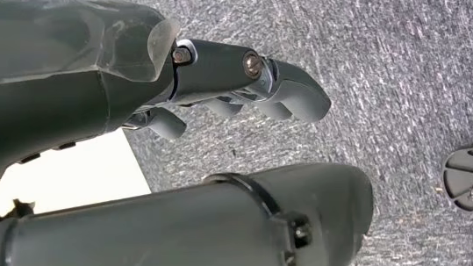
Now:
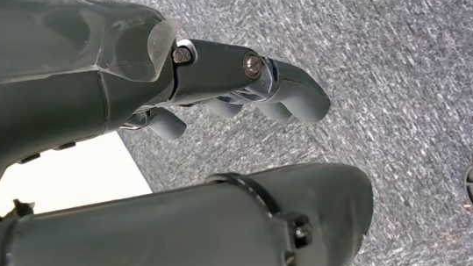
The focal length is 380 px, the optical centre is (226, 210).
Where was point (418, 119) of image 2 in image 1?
[412, 96]
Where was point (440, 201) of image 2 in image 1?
[414, 180]
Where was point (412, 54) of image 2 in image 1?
[422, 26]
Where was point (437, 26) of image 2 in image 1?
[455, 0]
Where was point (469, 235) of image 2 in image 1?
[433, 217]
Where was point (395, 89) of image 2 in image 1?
[396, 60]
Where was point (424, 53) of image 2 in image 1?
[435, 26]
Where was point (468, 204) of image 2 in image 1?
[440, 188]
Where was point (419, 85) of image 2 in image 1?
[422, 60]
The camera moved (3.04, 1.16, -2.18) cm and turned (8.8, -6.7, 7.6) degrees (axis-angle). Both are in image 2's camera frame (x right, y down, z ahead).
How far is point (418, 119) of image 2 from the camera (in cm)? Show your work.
In image 1: (412, 96)
Lens distortion: small
With the camera's turn undone = (412, 96) rotated by (-8.8, 6.7, -7.6) degrees = (448, 125)
Disparity in x = 448 − 418 = 30 px
Pixels from centre = 448 − 226 = 222 px
Depth = (focal length × move right − pixels from centre × move ahead) / disparity = (380 × 3.04 − 222 × (-2.18)) / 30 = (1155.2 − (-483.96)) / 30 = 1639.16 / 30 = 54.6 cm
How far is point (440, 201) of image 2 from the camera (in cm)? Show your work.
In image 1: (414, 180)
Lens distortion: small
With the camera's turn undone = (414, 180) rotated by (-8.8, 6.7, -7.6) degrees = (469, 209)
Disparity in x = 469 − 440 = 29 px
Pixels from centre = 469 − 226 = 243 px
Depth = (focal length × move right − pixels from centre × move ahead) / disparity = (380 × 3.04 − 243 × (-2.18)) / 29 = (1155.2 − (-529.74)) / 29 = 1684.94 / 29 = 58.1 cm
